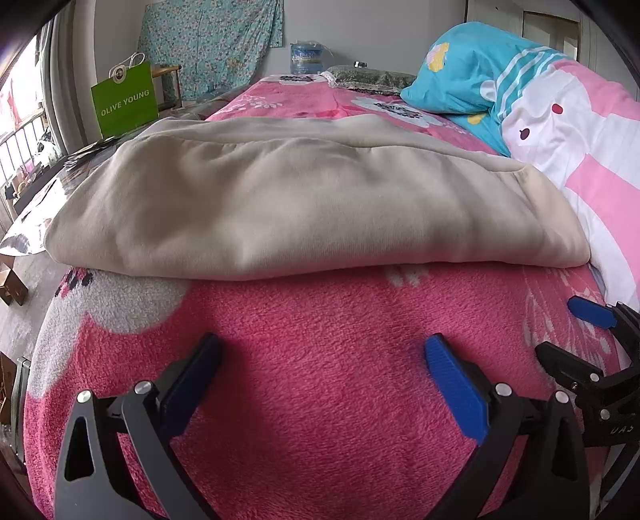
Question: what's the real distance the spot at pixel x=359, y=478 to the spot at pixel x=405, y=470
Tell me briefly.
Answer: roughly 0.021 m

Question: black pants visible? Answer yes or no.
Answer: no

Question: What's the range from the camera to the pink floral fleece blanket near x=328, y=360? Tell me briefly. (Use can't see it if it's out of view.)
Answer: Estimated at 0.109 m.

